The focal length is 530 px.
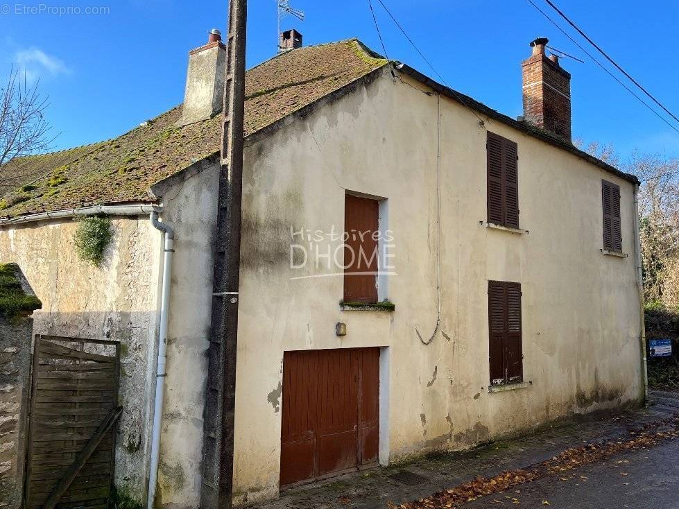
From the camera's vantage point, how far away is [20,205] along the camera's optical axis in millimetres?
8351

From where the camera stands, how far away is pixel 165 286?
5576mm

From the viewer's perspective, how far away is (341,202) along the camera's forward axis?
24.4ft

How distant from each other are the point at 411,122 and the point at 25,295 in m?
6.20

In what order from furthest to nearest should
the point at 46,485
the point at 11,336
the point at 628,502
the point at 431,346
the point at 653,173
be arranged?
the point at 653,173 → the point at 431,346 → the point at 628,502 → the point at 46,485 → the point at 11,336

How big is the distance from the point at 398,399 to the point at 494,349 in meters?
2.66

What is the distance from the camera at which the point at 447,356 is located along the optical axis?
8783 mm

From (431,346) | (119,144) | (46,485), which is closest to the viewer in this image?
(46,485)

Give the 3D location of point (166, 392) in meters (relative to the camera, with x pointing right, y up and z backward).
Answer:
(-1.79, -1.44, -5.57)

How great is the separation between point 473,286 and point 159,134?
6.24 m

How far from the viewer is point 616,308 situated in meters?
13.2

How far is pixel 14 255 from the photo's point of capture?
7595 millimetres

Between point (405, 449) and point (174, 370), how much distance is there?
3969 mm

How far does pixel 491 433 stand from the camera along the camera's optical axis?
31.0 ft

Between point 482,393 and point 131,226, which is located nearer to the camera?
point 131,226

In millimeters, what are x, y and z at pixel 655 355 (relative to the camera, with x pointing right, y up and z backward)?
(10828, -3454, -18208)

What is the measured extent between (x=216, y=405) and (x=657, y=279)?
2374 centimetres

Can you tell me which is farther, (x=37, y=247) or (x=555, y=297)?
(x=555, y=297)

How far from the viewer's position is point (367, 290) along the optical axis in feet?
26.0

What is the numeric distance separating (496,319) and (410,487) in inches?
152

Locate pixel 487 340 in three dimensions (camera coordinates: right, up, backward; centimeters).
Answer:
(267, -154, -959)

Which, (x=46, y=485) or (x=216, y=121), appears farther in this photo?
(x=216, y=121)

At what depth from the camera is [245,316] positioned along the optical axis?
248 inches
